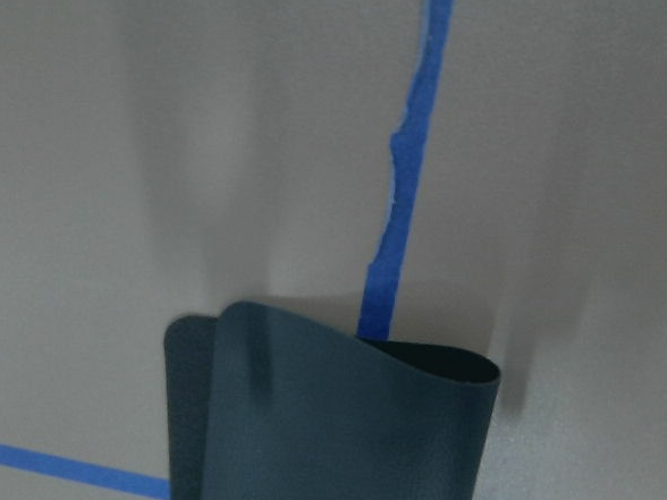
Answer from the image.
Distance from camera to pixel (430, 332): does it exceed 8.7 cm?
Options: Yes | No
Yes
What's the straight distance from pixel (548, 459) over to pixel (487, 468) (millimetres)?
20 mm
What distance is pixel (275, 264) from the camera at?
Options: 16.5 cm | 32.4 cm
16.5 cm
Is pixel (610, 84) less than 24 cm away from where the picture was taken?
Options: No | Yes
Yes
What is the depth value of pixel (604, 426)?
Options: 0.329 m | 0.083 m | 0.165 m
0.165 m
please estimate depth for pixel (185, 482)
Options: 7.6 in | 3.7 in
7.6 in
